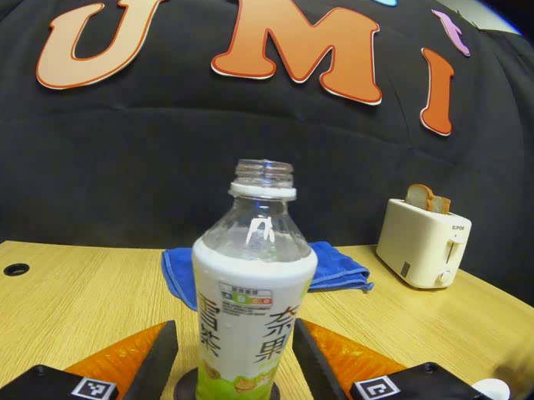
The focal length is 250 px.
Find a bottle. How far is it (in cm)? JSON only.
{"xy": [252, 253], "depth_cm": 10.4}
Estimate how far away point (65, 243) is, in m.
0.488
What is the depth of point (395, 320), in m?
0.297
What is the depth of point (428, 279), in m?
0.369
